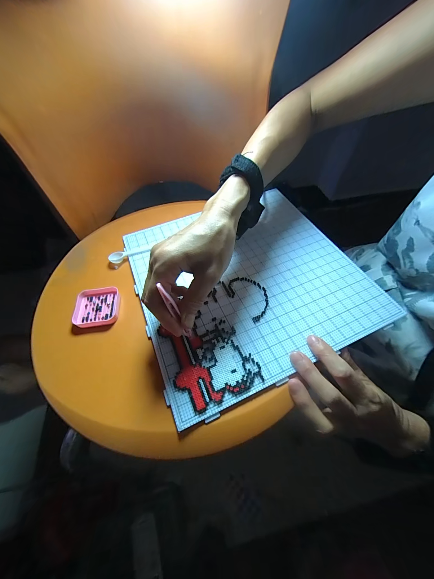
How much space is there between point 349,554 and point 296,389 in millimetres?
490

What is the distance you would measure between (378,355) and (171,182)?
0.462m

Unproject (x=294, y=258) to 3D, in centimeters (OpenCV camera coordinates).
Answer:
(10.9, -4.3, 30.3)

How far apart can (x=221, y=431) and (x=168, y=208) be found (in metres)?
0.335

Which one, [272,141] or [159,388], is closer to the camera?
[159,388]

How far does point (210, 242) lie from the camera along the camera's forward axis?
202 millimetres

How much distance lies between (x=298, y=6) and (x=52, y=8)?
9.82 inches

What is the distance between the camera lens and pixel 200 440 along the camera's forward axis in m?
0.195

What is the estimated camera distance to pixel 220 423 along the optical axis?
200 mm

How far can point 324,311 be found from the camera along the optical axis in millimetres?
256

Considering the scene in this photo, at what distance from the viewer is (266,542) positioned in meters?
0.435

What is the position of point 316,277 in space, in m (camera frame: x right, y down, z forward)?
(0.131, -0.016, 0.284)

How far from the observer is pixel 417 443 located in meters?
0.226

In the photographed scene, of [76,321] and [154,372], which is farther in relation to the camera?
[76,321]

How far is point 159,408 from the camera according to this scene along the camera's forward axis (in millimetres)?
206

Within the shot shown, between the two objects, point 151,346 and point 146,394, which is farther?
point 151,346

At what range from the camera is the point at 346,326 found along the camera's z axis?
0.805ft

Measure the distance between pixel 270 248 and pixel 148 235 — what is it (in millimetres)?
187

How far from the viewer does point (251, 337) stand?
241 millimetres

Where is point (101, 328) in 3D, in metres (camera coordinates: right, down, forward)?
(-0.138, 0.047, 0.257)

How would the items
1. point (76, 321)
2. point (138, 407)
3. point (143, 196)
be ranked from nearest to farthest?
point (138, 407) → point (76, 321) → point (143, 196)

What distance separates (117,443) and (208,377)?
0.097 metres

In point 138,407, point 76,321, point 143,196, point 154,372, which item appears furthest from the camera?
point 143,196
